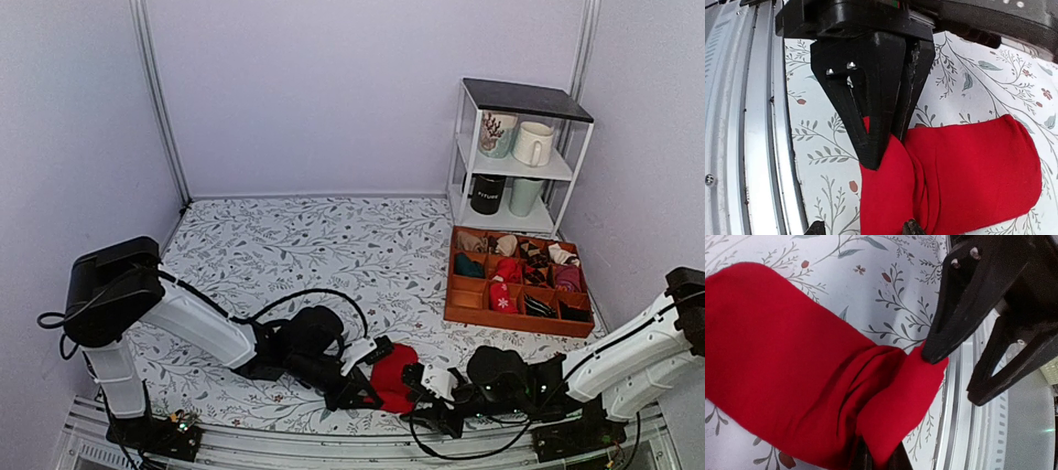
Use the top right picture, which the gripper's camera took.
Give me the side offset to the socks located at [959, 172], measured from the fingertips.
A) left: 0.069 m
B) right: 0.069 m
B)
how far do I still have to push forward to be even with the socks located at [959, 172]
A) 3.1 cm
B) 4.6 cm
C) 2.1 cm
B)
